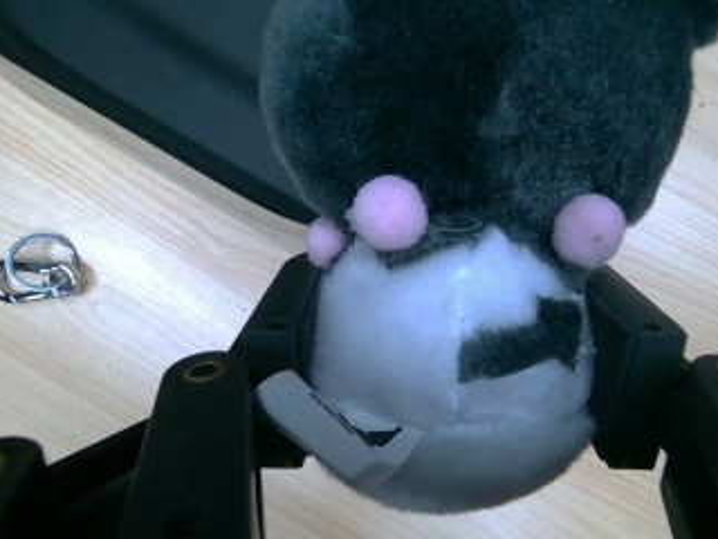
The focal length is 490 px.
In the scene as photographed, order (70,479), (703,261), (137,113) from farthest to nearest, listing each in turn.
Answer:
(137,113), (703,261), (70,479)

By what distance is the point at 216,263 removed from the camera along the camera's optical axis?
262 millimetres

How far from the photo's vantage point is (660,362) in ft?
0.233

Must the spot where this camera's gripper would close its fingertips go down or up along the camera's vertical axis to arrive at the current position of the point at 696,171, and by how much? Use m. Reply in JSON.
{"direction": "up", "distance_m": 0.057}

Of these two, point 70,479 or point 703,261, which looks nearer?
point 70,479

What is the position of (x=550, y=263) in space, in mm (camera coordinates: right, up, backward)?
(30, 1, -73)

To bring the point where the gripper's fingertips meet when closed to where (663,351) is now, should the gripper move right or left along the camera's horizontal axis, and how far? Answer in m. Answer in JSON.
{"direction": "right", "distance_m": 0.028}

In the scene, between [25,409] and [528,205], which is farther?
[25,409]

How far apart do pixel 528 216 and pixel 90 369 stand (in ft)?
0.873

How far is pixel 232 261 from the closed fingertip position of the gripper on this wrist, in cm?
17.2

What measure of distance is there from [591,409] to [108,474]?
7.4 cm

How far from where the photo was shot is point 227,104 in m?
0.258

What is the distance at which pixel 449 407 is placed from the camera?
7.1cm

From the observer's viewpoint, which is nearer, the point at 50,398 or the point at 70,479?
the point at 70,479

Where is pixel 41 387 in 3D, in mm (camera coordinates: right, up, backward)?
(-167, -63, -272)

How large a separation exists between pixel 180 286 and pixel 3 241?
3.85 inches

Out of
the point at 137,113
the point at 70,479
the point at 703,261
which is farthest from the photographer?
the point at 137,113

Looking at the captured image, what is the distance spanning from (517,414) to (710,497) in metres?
0.026

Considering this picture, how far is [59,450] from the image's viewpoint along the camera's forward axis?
0.272 metres

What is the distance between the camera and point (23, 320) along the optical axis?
10.72 inches

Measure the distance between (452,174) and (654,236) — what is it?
22.0 cm

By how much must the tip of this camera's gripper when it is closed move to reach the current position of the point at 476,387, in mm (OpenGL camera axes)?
(-1, -11, 41)

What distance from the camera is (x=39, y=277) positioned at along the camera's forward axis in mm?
268

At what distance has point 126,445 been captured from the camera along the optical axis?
0.070 metres

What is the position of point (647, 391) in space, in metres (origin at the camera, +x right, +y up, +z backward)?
(0.045, -0.019, -0.073)

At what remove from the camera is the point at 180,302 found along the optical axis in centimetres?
26.4
